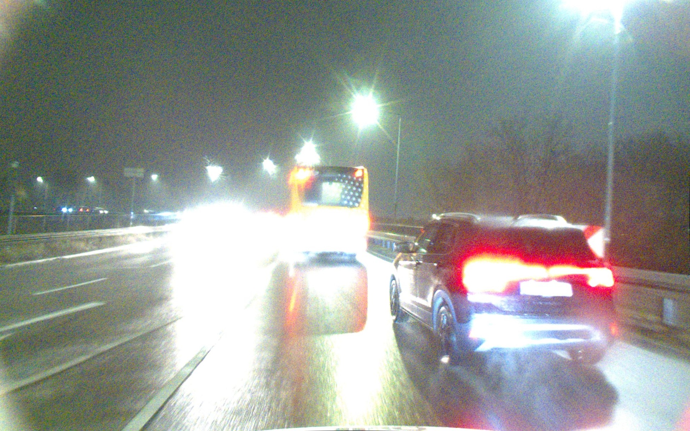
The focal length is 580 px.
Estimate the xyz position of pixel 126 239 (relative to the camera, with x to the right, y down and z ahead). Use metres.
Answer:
(-10.27, 1.21, 26.59)

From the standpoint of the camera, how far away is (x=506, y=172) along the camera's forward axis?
37299mm

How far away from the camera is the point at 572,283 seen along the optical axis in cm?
517

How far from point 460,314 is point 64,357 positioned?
428 centimetres

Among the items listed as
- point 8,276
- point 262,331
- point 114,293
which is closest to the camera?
point 262,331

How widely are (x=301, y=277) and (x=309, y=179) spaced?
300cm

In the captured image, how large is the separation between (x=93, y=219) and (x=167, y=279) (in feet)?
63.6

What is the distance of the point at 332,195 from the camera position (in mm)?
18488

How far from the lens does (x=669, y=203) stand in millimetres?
32749

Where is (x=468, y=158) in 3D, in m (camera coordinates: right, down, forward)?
(7.32, -3.15, 36.16)

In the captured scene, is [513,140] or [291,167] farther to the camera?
[513,140]

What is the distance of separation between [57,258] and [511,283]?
17.8 metres

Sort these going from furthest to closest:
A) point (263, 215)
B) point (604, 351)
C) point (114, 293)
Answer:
point (263, 215), point (114, 293), point (604, 351)

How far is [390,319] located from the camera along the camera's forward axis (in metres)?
8.86

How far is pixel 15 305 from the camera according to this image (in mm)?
9871

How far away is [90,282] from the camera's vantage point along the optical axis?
43.7 feet

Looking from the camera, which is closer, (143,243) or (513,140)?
(143,243)

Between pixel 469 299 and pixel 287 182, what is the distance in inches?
539

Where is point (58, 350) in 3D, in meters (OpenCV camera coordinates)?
(-3.37, 1.52, 6.69)

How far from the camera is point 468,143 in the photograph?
1538 inches

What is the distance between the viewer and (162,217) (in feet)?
154

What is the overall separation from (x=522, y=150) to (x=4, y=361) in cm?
3358

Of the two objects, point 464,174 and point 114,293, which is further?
point 464,174
